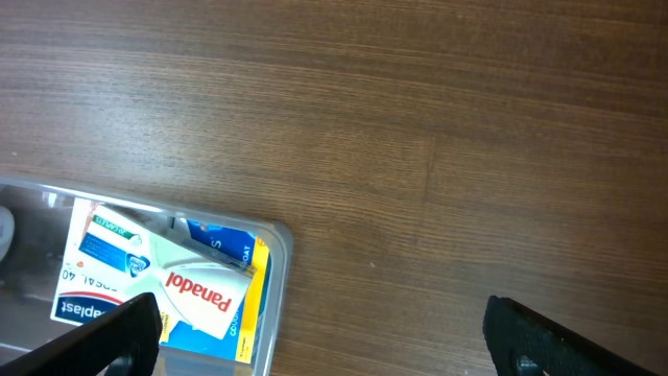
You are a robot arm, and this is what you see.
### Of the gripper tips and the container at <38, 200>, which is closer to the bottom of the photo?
The gripper tips.

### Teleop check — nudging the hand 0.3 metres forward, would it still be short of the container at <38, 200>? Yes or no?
No

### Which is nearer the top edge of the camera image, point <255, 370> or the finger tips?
The finger tips.

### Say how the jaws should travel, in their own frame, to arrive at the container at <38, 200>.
27.6 centimetres left / 7.0 centimetres down / 20.7 centimetres forward.

